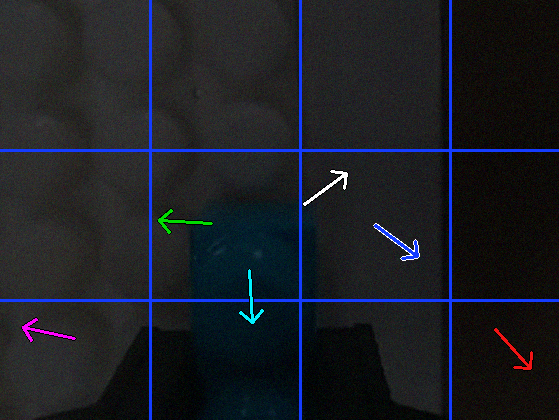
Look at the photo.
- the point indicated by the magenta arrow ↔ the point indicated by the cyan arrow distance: 0.099 m.
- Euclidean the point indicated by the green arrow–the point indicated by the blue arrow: 0.087 m.
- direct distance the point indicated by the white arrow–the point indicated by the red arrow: 0.100 m.
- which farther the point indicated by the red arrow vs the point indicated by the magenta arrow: The point indicated by the red arrow.
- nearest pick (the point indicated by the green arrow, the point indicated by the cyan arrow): The point indicated by the cyan arrow.
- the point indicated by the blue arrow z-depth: 0.211 m.
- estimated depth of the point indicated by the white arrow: 0.204 m.
